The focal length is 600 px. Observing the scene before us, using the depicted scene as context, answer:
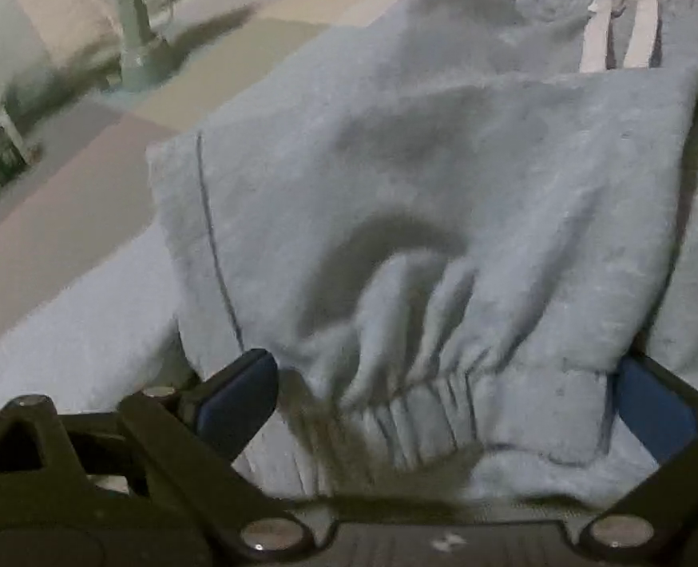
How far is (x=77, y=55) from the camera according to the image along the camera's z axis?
0.593 meters

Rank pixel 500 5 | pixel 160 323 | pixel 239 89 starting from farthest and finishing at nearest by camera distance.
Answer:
pixel 239 89
pixel 500 5
pixel 160 323

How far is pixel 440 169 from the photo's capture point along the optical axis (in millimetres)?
166

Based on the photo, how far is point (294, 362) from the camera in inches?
6.21

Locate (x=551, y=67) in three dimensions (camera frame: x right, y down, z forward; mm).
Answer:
(108, -117, 296)

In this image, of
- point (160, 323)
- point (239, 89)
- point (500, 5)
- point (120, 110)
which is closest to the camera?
point (160, 323)

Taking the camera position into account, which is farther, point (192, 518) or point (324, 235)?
point (324, 235)

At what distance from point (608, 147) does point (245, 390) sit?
112 millimetres

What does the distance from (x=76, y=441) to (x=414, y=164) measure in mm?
115

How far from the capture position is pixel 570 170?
15.5 centimetres

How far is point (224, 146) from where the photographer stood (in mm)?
163

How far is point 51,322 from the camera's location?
1.001 feet

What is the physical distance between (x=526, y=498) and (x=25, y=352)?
0.886ft

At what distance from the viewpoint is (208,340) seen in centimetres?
16.2

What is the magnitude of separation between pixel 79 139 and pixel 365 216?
475mm

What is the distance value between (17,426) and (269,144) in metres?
0.103

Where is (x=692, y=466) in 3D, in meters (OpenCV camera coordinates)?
(0.046, 0.027, 0.070)

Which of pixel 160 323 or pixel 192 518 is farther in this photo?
pixel 160 323

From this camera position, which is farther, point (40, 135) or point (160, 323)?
point (40, 135)

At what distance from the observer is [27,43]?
1.895ft

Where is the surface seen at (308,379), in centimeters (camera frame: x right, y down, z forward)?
(-1.1, 2.6, 15.8)

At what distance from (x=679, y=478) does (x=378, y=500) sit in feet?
0.405

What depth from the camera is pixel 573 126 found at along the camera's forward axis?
16.1cm
